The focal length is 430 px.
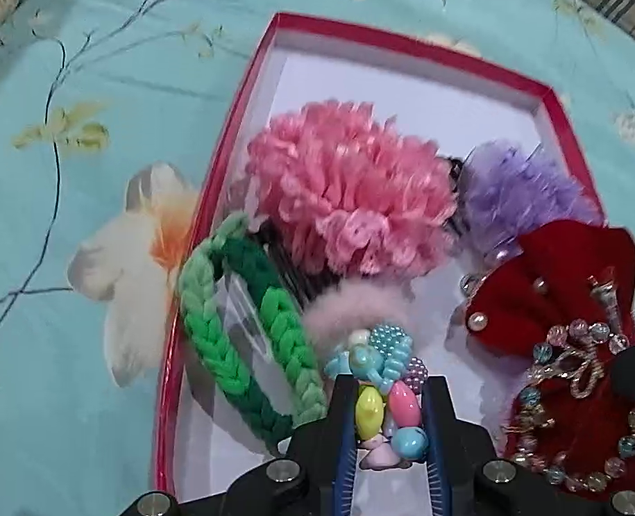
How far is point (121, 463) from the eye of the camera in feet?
0.435

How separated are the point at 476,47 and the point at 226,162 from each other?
0.246 metres

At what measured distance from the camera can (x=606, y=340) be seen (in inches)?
5.64

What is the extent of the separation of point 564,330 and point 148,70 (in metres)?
0.276

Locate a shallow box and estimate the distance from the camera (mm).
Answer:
(215, 171), 181 mm

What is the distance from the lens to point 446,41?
0.308 m

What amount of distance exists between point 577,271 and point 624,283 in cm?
2.5

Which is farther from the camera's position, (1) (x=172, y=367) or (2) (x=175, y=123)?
(2) (x=175, y=123)

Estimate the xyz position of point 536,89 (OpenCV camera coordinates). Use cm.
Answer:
(16.1, -13.2, 27.7)

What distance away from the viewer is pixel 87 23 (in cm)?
26.2

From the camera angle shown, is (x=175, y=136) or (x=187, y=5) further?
(x=187, y=5)

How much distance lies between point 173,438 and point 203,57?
0.759ft

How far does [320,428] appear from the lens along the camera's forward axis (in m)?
0.096

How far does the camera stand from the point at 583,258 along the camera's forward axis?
160mm

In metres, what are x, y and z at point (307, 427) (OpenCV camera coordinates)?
(-0.003, 0.040, 0.097)

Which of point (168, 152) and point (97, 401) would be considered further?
point (168, 152)

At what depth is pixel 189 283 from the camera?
14.4 cm

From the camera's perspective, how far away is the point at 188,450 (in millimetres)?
138
